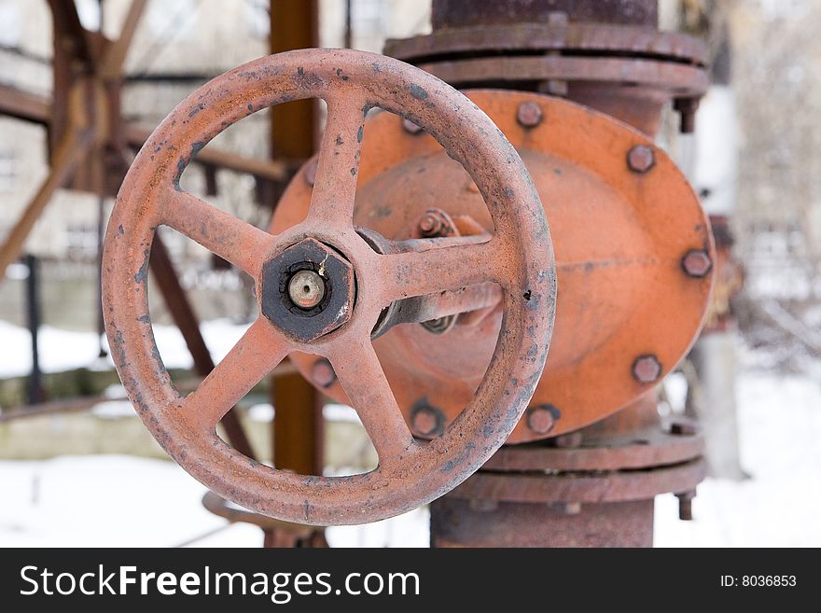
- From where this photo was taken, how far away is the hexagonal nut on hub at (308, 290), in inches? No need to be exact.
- 38 in.
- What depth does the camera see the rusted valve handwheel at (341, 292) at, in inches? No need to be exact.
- 38 in.
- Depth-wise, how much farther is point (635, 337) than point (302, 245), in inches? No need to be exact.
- 13 in.
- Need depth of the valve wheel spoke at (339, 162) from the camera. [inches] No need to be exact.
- 40 in.
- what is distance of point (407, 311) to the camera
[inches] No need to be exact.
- 41 in.
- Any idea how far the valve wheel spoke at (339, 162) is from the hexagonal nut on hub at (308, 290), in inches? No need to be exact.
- 4 in.
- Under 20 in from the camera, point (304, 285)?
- No.
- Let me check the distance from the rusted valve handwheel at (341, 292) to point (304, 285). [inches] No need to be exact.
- 1 in.
